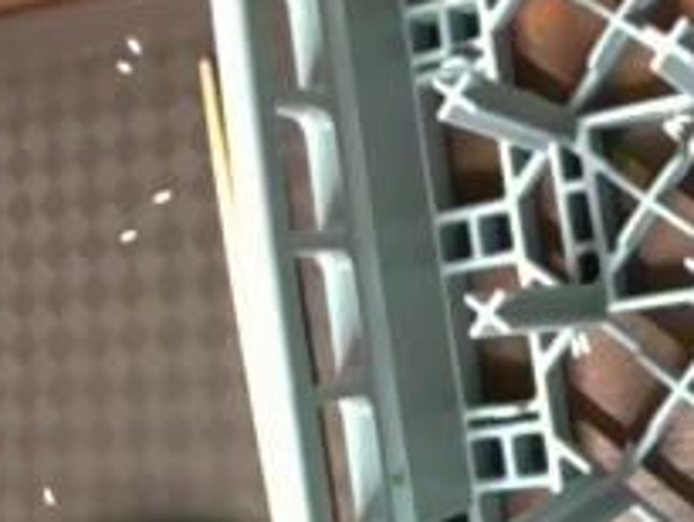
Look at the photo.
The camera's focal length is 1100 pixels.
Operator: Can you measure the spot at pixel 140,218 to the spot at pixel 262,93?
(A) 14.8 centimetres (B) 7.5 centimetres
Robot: A
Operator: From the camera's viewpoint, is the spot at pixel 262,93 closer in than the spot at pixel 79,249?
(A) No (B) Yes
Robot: B
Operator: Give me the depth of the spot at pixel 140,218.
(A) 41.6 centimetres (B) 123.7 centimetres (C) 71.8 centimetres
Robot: A
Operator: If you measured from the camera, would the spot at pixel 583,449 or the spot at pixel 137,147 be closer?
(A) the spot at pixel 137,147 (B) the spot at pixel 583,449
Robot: B
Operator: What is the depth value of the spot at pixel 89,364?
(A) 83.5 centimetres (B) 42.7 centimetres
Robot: B
